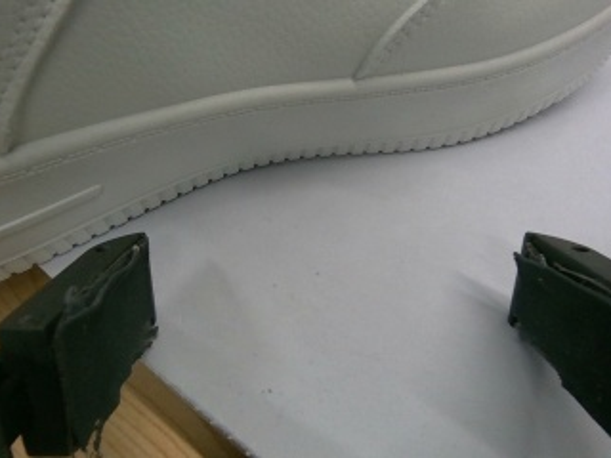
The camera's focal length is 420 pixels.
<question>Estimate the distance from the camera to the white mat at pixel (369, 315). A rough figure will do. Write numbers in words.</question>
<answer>four inches</answer>
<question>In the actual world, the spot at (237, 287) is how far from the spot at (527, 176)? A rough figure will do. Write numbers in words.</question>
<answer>four inches</answer>
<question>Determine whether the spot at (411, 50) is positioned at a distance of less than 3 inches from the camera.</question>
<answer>no</answer>
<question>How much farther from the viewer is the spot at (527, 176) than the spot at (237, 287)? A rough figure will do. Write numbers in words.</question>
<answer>one inch</answer>
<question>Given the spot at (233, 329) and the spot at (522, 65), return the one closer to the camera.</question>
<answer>the spot at (233, 329)</answer>
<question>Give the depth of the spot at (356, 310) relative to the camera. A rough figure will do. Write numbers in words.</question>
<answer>four inches</answer>
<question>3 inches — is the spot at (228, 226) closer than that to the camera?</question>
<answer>no</answer>
